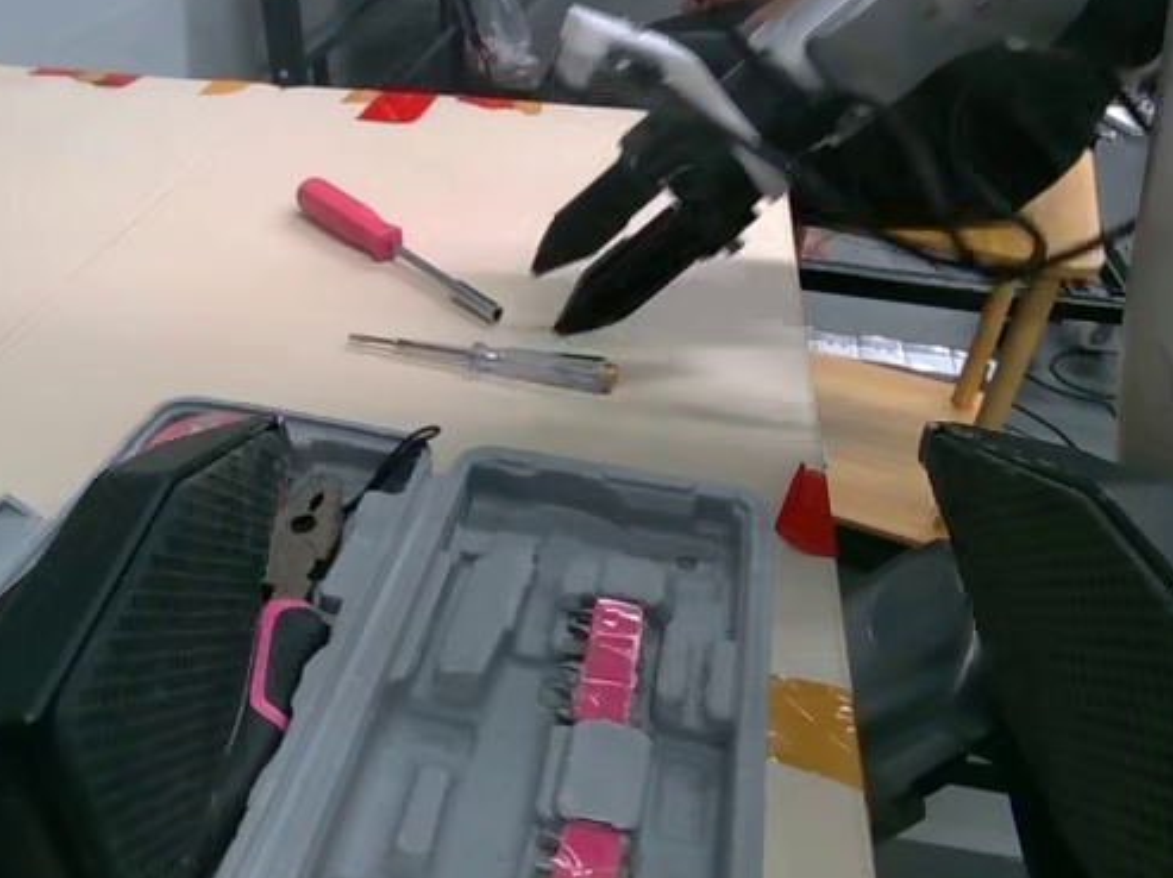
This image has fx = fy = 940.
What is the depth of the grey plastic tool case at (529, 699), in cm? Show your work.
Real span ≈ 14.3 cm
Edges: (301, 690), (767, 710)
Span in the image = √((767 - 301)² + (710 - 690)²) = 466 px
Depth = focal length × real span / span in the image = 940 × 14.3 / 466 = 28.8 cm
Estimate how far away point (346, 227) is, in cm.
53.1
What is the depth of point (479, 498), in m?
0.358
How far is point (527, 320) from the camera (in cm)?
47.8
